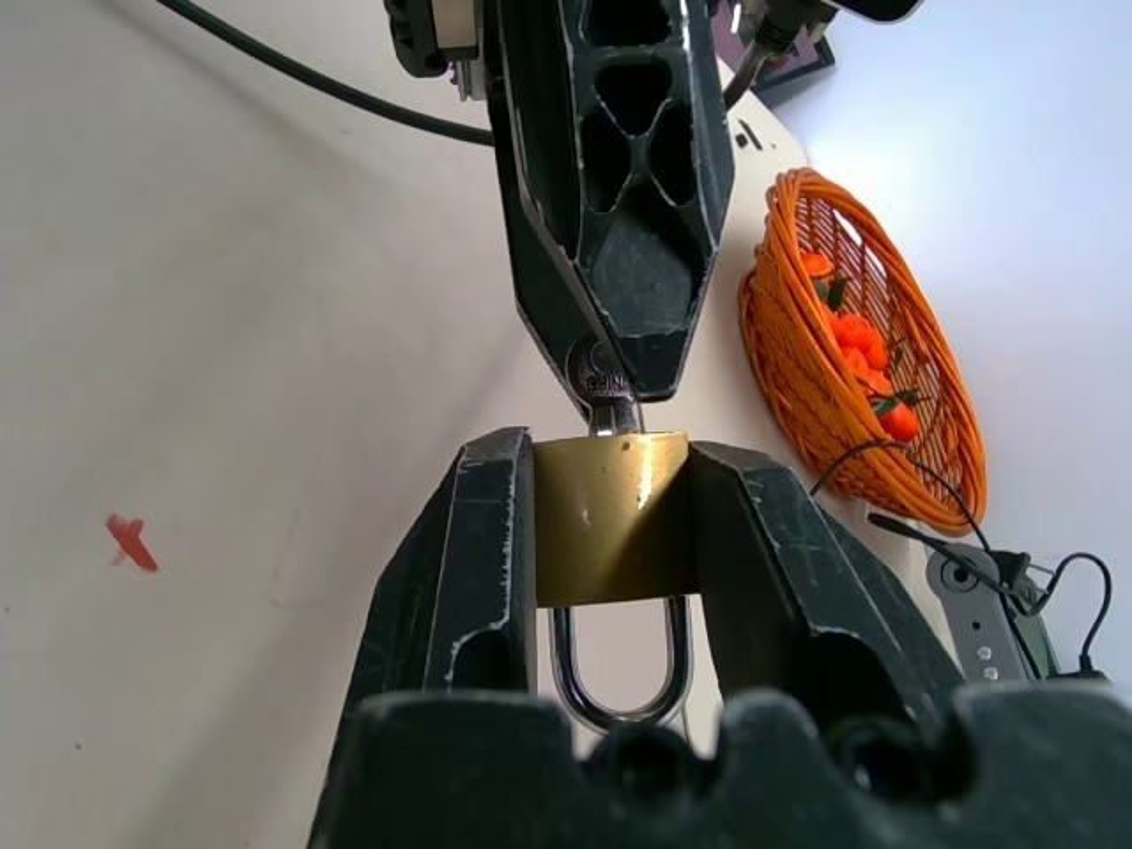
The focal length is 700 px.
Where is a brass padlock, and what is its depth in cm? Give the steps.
Pixel: (611, 494)
Edges: (607, 437), (617, 601)
Size in pixels = √((617 − 607)² + (601 − 437)²) = 164 px
Actual size ≈ 2.2 cm
Distance = focal length × actual size / size in pixels = 700 × 2.2 / 164 = 9.4 cm
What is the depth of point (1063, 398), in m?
0.55
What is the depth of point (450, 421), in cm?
25.8
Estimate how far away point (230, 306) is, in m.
0.21
